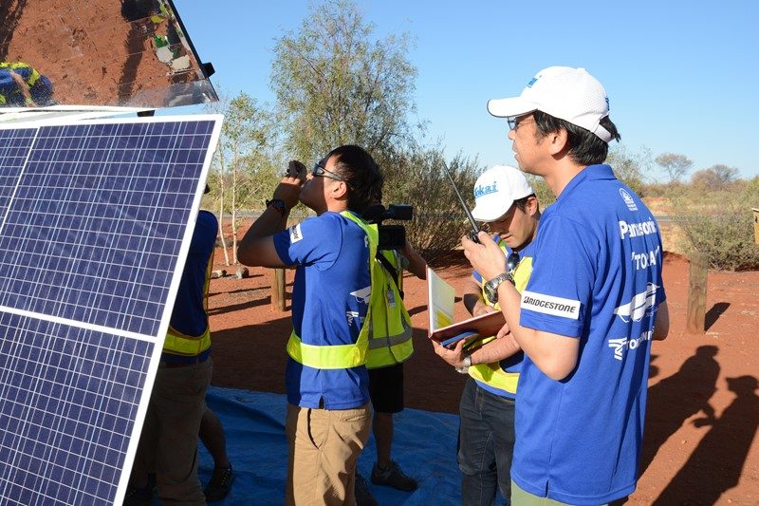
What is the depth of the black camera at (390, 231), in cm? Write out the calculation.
Endpoints: (364, 216), (413, 216)
Real size ≈ 31.9 cm
Size in pixels = 413 - 364 = 49 px
Focal length ≈ 670 px
Distance from the camera = focal length · real size / size in pixels = 670 · 31.9 / 49 = 436.2 cm
